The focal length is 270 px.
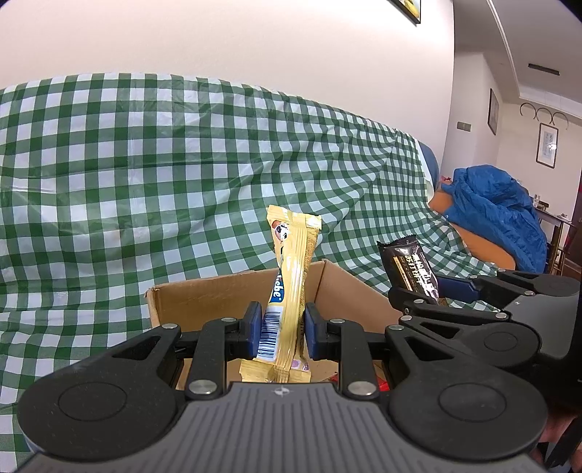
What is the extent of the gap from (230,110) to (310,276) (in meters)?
0.421

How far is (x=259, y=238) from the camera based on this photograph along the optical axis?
585mm

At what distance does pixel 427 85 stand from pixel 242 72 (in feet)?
4.192

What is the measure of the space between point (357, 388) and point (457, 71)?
3340 mm

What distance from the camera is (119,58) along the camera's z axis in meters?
0.416

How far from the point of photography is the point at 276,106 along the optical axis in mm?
640

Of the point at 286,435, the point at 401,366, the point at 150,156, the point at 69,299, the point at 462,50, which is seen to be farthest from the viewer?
the point at 462,50

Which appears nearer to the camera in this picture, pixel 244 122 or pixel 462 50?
pixel 244 122

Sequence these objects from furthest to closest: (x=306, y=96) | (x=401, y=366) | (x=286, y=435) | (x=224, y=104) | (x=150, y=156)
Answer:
1. (x=306, y=96)
2. (x=224, y=104)
3. (x=150, y=156)
4. (x=401, y=366)
5. (x=286, y=435)

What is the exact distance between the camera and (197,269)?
19.92 inches

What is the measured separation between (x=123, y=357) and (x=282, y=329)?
0.245 feet

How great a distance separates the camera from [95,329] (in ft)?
1.142

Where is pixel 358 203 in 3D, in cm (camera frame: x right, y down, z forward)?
(23.9, -12.5, 83.3)

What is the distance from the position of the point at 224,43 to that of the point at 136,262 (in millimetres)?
586

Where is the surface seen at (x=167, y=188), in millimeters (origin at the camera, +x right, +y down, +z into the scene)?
(-235, -110, 503)

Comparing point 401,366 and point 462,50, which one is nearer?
point 401,366

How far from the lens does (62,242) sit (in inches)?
14.27

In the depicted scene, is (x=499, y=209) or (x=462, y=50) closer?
(x=499, y=209)

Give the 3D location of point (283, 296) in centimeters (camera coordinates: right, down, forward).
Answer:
(0.0, 2.7, 13.3)

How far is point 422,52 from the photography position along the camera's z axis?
3.775 ft

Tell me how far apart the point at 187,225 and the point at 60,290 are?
0.303 meters

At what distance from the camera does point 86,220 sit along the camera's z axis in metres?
0.397

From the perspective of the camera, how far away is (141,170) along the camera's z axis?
467 mm
